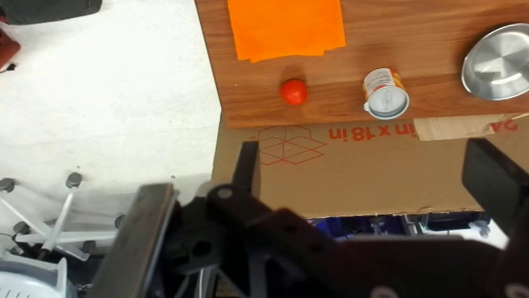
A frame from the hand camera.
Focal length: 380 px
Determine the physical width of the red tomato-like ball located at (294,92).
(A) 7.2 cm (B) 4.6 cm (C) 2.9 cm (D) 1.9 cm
(B) 4.6 cm
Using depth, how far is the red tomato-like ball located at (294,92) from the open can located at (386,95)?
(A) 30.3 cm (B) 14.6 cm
(B) 14.6 cm
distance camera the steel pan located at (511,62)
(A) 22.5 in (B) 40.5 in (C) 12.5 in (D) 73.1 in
(A) 22.5 in
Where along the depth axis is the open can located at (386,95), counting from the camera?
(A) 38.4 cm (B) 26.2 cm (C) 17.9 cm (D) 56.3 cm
(D) 56.3 cm
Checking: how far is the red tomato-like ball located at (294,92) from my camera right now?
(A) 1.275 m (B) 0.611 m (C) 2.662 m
(B) 0.611 m
